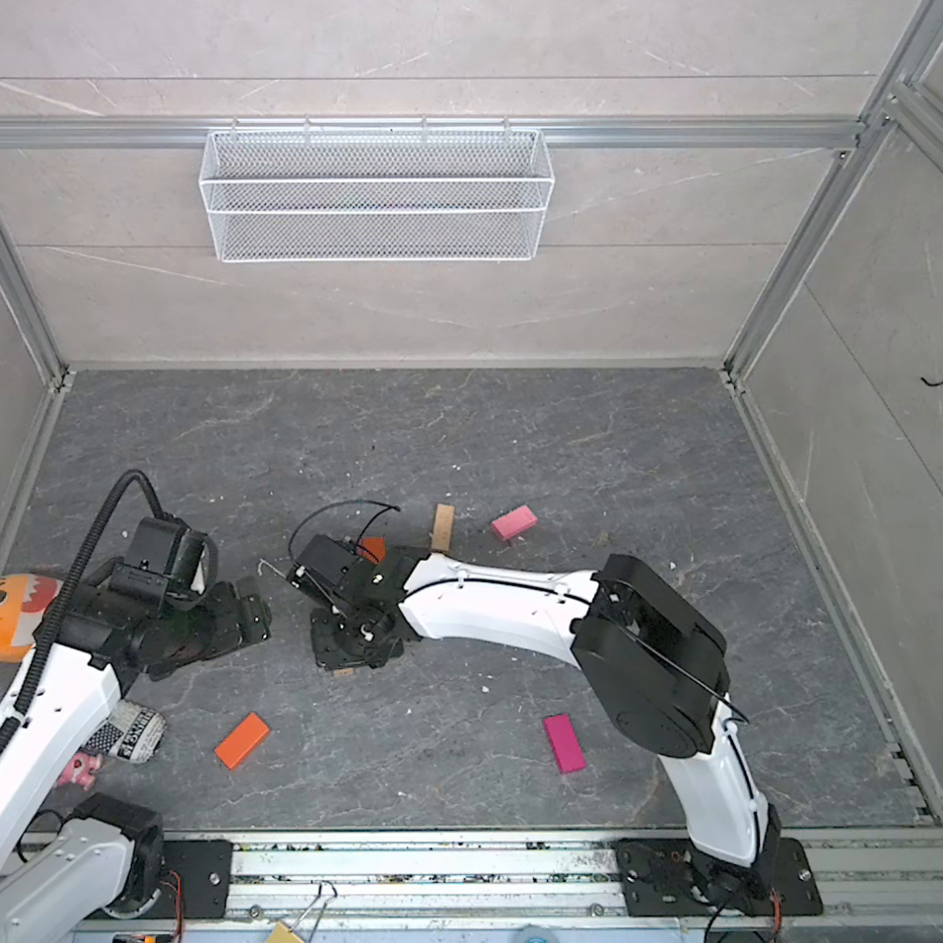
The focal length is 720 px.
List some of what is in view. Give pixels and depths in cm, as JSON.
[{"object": "orange block", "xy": [245, 738], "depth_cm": 83.9}, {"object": "white wire mesh basket", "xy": [298, 205], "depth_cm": 102.2}, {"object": "magenta block", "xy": [570, 758], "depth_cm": 83.0}, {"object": "yellow tag with clip", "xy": [282, 936], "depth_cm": 71.3}]
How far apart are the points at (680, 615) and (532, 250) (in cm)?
56.8
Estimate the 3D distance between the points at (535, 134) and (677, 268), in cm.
35.4
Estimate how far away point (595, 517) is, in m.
1.041
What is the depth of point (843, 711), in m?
0.869
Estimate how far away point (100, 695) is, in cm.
51.3
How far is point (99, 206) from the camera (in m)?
1.035
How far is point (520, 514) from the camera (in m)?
1.034
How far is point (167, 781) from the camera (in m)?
0.817
